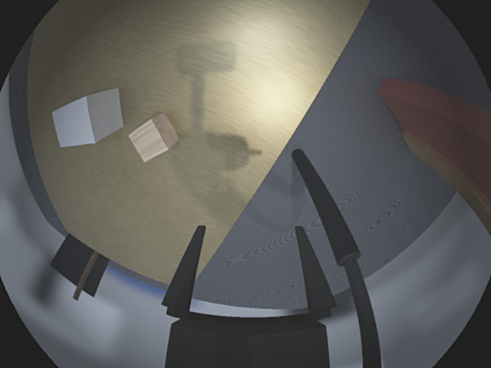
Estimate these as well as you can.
Distance from the fingertips to the block @ (153, 137): 164 millimetres.
The distance between the lens and the box @ (88, 119) is 128 millimetres.
Compared with the jaws, the box @ (88, 119) is off to the left.
The approach depth from the fingertips to the point at (177, 80) is about 141 millimetres.
